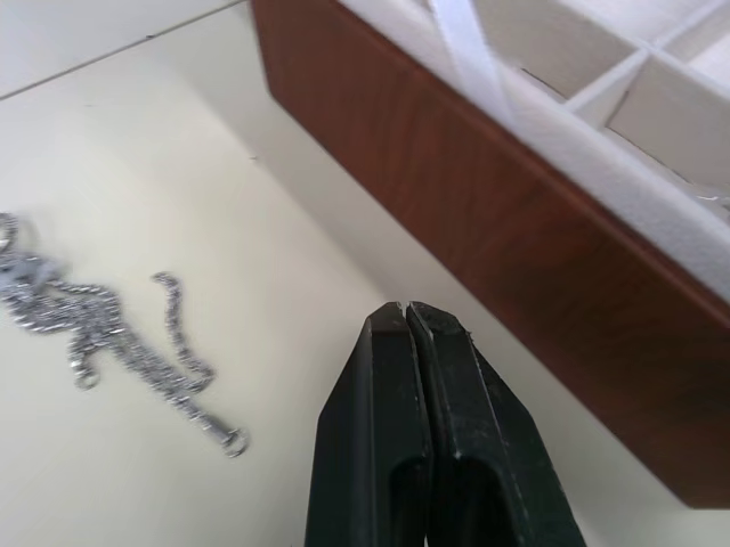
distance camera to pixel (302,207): 5.4 in.
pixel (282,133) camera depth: 5.9 in.
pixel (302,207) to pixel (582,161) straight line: 3.4 in.
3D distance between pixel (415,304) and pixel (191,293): 2.5 in.
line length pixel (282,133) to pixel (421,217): 2.4 in.
